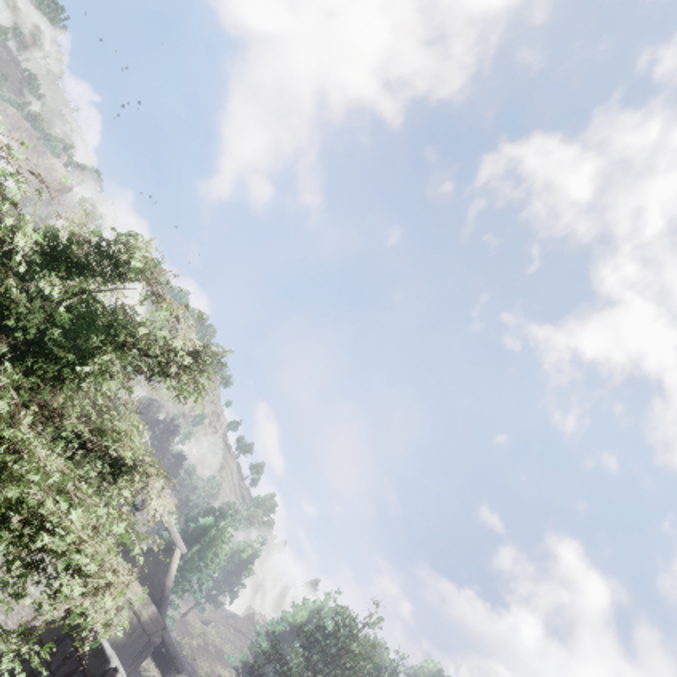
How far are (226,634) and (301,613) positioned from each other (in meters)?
52.4

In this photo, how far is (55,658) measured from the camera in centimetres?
889

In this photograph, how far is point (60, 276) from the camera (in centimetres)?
579

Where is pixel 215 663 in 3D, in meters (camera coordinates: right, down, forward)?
(-12.96, 33.67, 56.07)

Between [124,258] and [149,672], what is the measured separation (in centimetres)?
3699

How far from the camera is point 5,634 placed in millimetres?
4402

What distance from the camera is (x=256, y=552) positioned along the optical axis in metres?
64.2

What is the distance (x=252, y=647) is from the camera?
135 feet

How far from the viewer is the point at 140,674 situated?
32919mm

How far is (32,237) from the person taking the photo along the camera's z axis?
4478 millimetres

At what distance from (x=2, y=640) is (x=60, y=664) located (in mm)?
5204

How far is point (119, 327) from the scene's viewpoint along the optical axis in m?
5.70

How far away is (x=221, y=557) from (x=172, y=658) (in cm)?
1272

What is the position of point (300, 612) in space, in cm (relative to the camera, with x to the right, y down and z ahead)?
(-291, 2016, 3970)

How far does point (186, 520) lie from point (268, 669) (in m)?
13.3

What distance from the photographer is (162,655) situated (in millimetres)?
25472

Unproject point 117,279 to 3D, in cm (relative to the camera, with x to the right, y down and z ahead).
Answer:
(-247, -68, 564)

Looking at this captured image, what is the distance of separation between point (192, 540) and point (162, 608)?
11.5 meters
